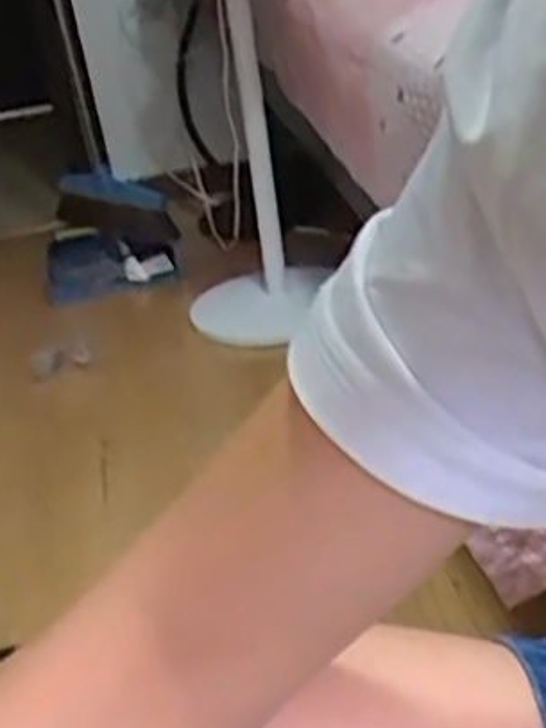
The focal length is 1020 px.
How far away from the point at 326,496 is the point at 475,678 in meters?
0.16

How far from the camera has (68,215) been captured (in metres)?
2.21

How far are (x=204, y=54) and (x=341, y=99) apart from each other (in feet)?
4.02

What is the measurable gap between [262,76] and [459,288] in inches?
65.89

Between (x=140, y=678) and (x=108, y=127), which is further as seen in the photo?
(x=108, y=127)

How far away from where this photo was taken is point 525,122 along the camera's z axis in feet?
0.70

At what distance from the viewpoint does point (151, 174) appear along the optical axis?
2.48 meters

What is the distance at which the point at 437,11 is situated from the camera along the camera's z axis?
3.734 ft

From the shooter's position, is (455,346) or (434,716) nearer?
(455,346)

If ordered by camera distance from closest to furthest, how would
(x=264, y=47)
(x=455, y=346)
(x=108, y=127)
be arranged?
(x=455, y=346) < (x=264, y=47) < (x=108, y=127)

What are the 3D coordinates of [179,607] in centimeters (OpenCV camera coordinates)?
(-2.7, 7.2, 30.3)

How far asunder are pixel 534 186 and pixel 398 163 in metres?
0.94

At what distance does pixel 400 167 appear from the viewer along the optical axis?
113.5cm

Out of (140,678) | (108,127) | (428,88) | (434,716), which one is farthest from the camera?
(108,127)

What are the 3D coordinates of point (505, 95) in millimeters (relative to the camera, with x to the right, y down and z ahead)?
(50, -58, 217)

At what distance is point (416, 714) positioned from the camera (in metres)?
0.38

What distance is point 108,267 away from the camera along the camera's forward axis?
7.113 ft

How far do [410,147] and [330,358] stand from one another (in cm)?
89.0

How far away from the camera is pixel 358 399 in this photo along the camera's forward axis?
0.26 meters

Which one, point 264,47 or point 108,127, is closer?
point 264,47

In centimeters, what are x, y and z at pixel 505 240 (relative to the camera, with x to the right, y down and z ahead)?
(5.1, -2.7, 21.8)

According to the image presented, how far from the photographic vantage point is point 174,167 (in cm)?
253.0

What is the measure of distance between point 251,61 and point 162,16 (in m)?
0.65
